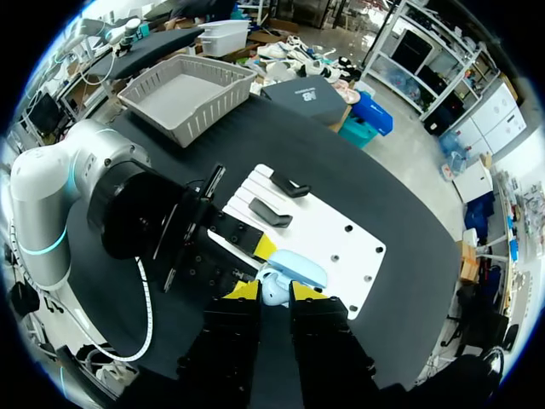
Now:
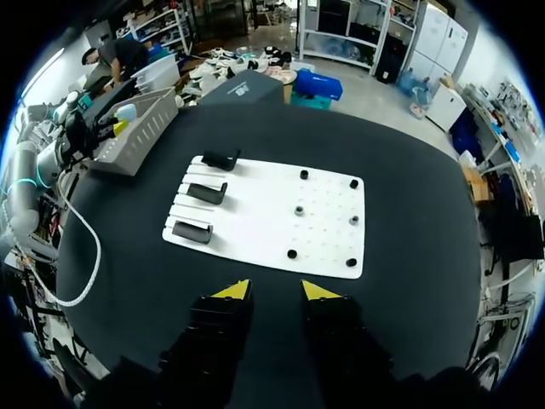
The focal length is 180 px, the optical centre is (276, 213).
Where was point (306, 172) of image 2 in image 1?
[351, 227]
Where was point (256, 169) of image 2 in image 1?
[314, 207]
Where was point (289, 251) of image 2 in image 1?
[317, 288]
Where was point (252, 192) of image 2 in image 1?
[304, 227]
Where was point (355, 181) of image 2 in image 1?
[381, 248]
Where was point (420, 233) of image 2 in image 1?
[405, 301]
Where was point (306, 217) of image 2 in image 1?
[337, 264]
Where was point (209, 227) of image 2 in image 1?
hidden
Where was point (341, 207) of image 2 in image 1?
[363, 265]
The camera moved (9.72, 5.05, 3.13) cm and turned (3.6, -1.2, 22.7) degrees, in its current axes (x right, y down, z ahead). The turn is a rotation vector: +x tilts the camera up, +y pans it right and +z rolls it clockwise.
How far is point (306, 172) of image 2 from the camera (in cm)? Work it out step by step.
Same point in image 1: (351, 227)
Lens distortion: too large to triangulate
Estimated depth ≈ 26.2 cm
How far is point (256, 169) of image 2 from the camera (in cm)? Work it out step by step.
Same point in image 1: (314, 207)
Lens distortion: small
Without the rotation = (314, 207) rotated by (-3.6, 1.2, -22.7) degrees = (315, 203)
Disparity in x = 315 − 256 = 59 px
Pixels from centre = 315 − 276 = 39 px
Depth = (focal length × move right − pixels from centre × move ahead) ÷ disparity = (180 × 9.72 − 39 × 3.13) ÷ 59 = (1749.6 − 122.07) ÷ 59 = 1627.53 ÷ 59 = 27.6 cm
